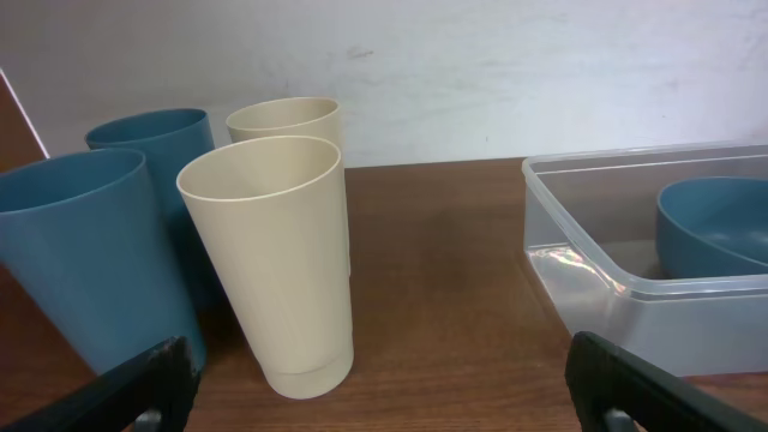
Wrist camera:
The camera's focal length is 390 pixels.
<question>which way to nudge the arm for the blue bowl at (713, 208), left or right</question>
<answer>right</answer>
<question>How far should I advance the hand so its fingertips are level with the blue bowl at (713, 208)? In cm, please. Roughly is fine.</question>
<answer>26cm</answer>
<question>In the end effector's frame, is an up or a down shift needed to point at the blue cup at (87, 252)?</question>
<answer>down</answer>
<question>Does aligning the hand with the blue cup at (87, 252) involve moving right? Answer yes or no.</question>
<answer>no</answer>
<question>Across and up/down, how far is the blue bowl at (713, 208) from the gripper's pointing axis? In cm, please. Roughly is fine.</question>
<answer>31cm right, then 8cm down</answer>
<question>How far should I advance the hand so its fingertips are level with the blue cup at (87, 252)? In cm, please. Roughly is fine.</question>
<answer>11cm</answer>
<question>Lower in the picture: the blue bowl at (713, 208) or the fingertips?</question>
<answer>the fingertips</answer>
